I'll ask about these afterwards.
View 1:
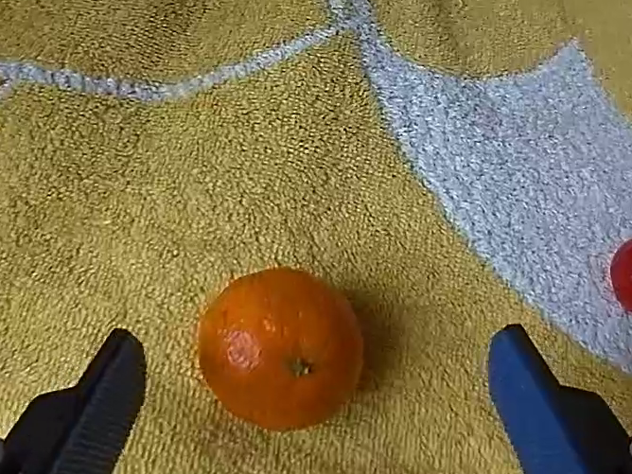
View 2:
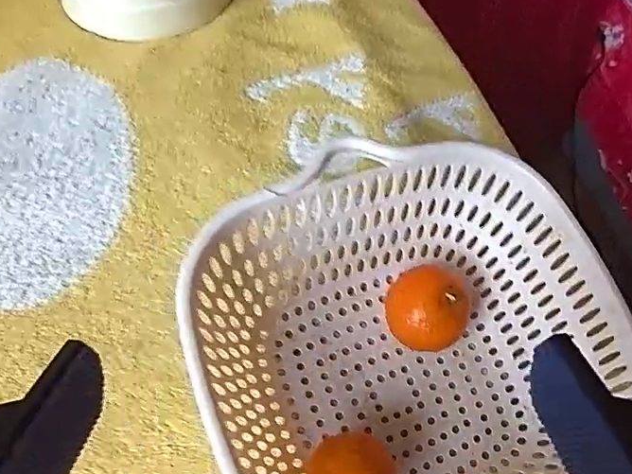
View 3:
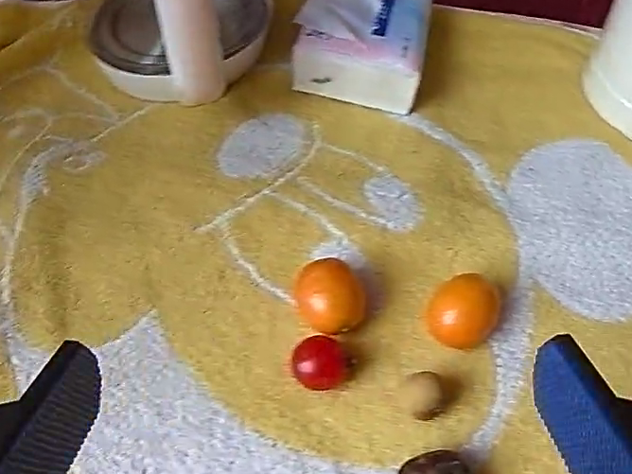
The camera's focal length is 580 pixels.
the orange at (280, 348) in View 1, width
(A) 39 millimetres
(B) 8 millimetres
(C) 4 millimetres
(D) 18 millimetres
(A)
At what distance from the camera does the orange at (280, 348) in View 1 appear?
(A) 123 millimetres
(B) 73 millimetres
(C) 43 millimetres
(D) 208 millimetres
(A)
